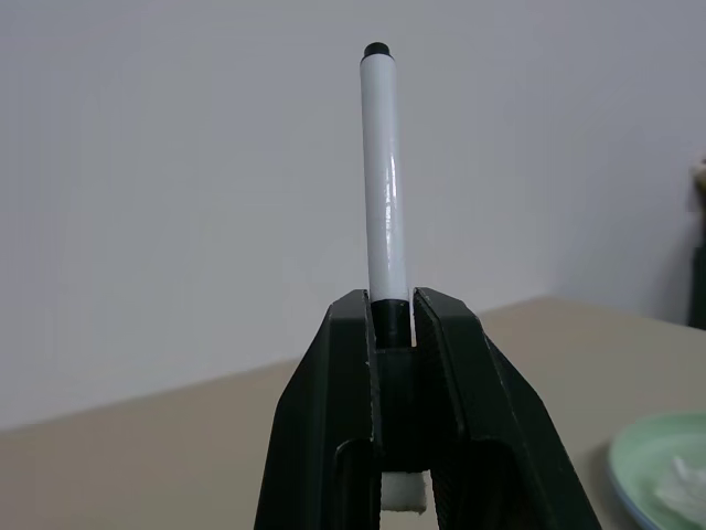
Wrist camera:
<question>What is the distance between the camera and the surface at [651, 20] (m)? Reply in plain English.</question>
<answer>Measured from the camera, the surface at [651, 20] is 0.813m away.</answer>
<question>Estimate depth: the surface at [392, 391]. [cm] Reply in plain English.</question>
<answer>The distance from the camera to the surface at [392, 391] is 7.7cm.</answer>
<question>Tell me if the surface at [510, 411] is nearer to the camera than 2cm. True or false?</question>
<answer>False.</answer>
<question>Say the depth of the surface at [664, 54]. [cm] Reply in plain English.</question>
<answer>In this image, the depth of the surface at [664, 54] is roughly 83.8cm.</answer>
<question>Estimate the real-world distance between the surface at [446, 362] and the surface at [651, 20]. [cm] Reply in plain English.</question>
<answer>The estimated distance from the surface at [651, 20] to the surface at [446, 362] is 104.8cm.</answer>
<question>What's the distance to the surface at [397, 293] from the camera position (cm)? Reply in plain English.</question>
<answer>Seen from the camera, the surface at [397, 293] lies at a depth of 9.2cm.</answer>
